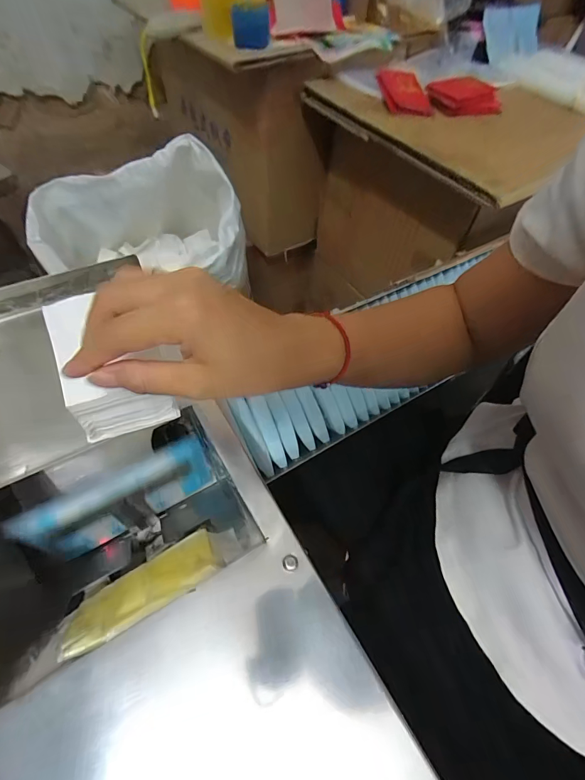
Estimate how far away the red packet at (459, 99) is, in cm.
65.2
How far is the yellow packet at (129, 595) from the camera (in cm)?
25.3
